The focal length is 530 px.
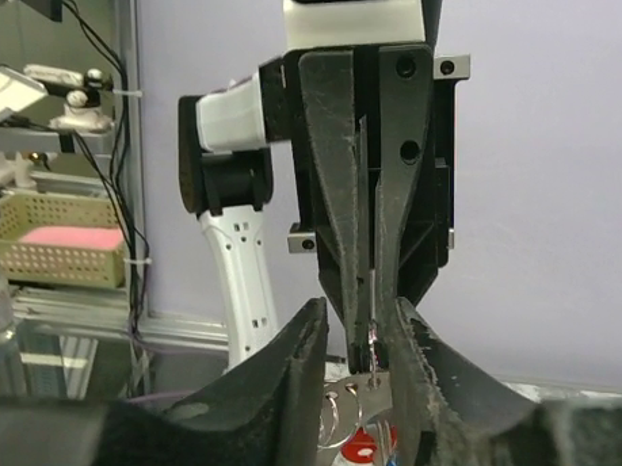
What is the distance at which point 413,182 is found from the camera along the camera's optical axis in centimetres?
19.9

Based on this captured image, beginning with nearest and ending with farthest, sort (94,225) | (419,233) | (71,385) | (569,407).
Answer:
(569,407), (419,233), (71,385), (94,225)

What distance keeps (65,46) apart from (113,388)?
6.071 feet

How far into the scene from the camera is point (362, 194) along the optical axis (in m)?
0.201

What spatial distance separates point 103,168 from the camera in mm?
792

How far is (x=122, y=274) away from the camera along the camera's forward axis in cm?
96.6

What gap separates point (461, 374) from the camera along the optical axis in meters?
0.088

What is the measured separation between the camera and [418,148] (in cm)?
20.2

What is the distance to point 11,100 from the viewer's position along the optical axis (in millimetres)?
600

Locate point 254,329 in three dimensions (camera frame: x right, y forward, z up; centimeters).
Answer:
(-5.9, 56.7, -10.2)

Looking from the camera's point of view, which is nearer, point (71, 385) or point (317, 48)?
point (317, 48)

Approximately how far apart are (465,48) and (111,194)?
54.5 cm

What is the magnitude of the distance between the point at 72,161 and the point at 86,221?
275 millimetres

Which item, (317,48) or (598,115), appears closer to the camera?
(317,48)

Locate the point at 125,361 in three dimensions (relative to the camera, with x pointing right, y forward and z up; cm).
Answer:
(-29.0, 85.8, -20.2)

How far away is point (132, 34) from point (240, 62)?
143 mm

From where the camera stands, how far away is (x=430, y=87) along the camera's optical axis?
202 mm

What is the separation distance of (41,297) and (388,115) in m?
0.897

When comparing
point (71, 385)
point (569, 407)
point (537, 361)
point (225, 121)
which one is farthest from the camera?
point (537, 361)

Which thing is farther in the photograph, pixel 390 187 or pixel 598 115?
pixel 598 115

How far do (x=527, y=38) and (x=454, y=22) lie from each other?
0.102m

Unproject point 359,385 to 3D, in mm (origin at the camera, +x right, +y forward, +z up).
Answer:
(16, 171, -50)

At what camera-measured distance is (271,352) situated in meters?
0.102
